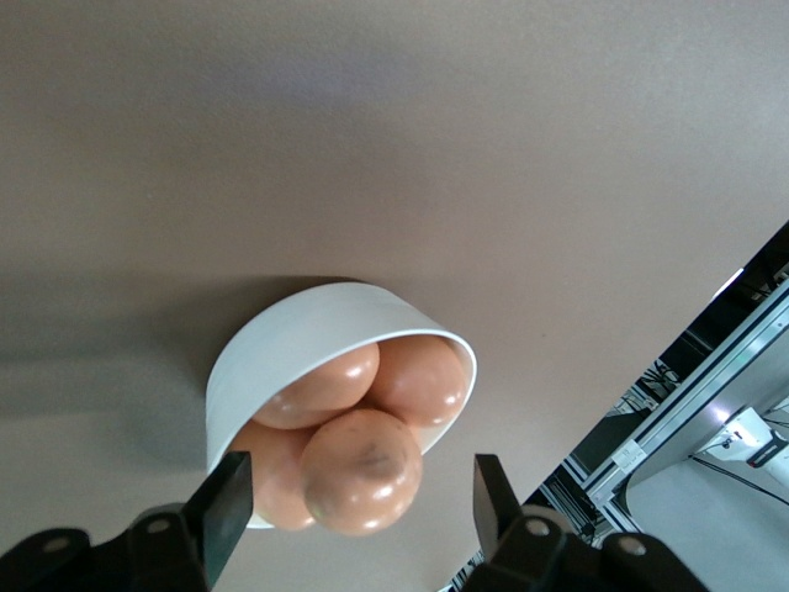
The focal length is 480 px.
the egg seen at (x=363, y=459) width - 4.5 cm
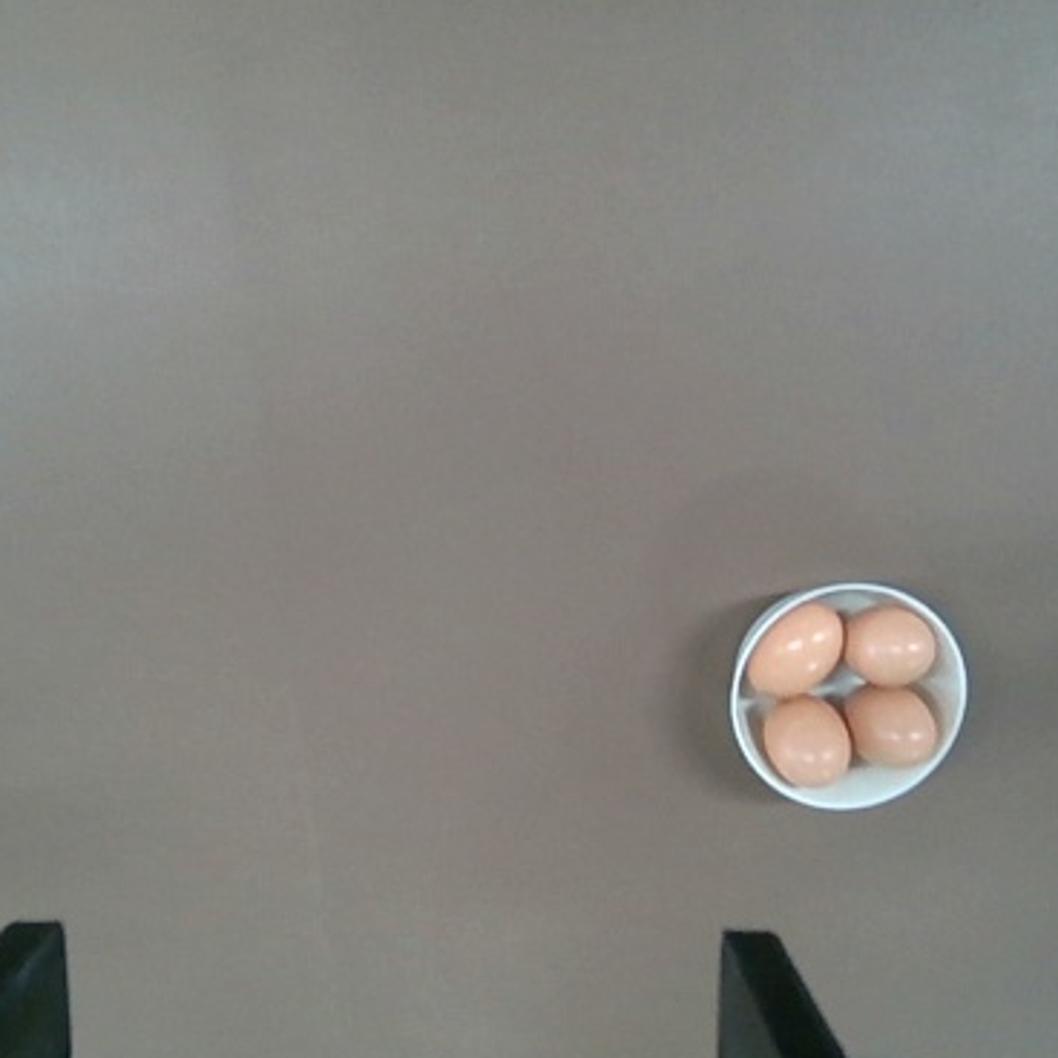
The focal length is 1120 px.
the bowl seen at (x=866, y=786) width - 11.6 cm
